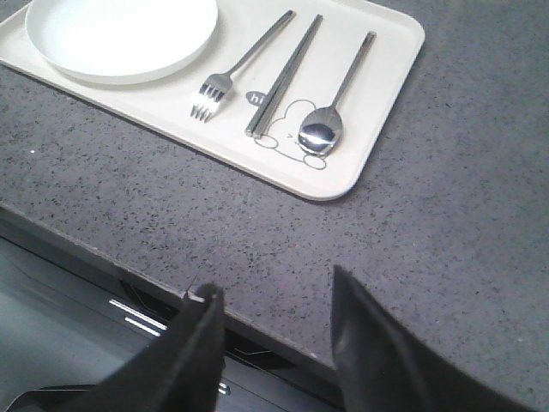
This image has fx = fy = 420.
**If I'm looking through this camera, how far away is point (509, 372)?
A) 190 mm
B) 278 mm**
B

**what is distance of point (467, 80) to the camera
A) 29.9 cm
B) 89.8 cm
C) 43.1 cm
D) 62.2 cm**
C

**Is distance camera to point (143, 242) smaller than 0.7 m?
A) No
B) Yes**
B

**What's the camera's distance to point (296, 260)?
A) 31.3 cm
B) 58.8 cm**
A

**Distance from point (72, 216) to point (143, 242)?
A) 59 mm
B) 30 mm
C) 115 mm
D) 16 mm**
A

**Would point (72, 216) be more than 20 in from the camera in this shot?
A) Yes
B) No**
B

